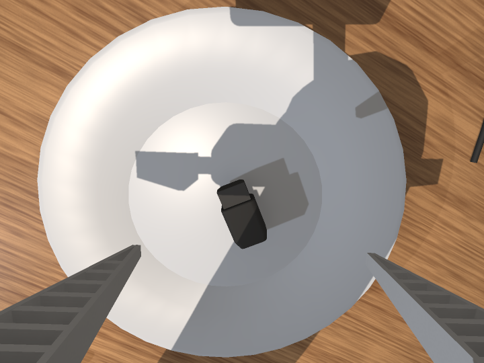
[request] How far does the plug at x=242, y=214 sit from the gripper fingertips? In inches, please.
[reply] Approximately 2.1in.
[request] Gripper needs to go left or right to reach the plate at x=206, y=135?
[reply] Going by the photo, left.
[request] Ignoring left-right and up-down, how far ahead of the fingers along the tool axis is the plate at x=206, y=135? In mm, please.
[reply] That'd be 69mm.
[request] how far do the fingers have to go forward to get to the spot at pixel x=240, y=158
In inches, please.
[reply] About 2.7in, forward only.
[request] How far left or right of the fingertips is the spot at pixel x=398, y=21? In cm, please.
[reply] From here, 9.1cm right.
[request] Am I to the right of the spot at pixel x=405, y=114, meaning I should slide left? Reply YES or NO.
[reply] NO.
